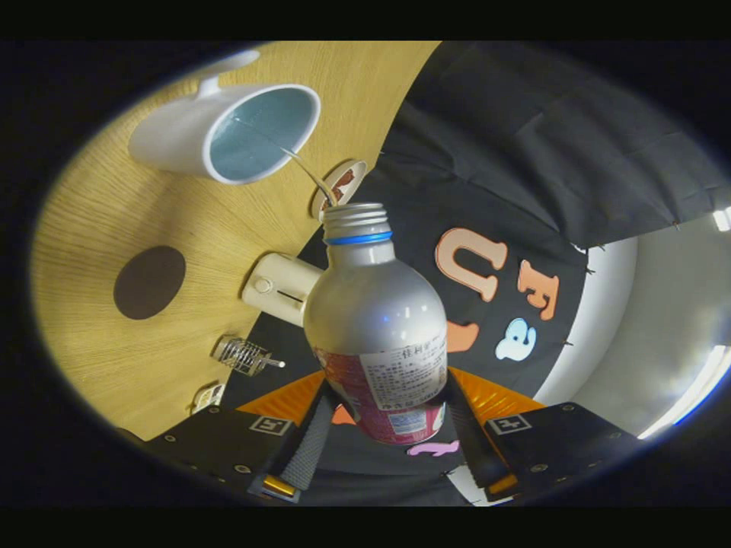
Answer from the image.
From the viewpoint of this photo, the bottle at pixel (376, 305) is 3.7 in away.
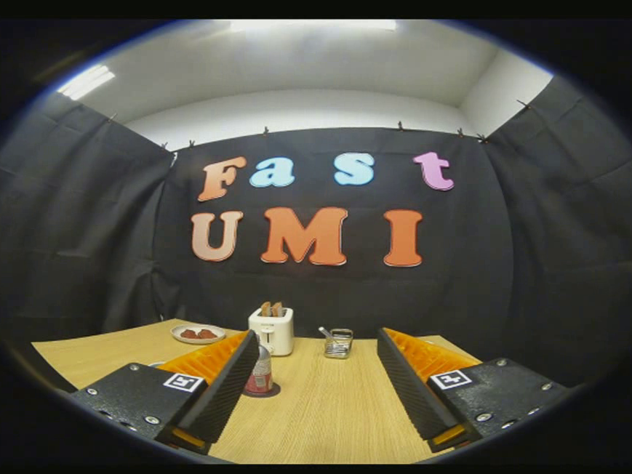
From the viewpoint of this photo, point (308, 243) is 40.2 in away.
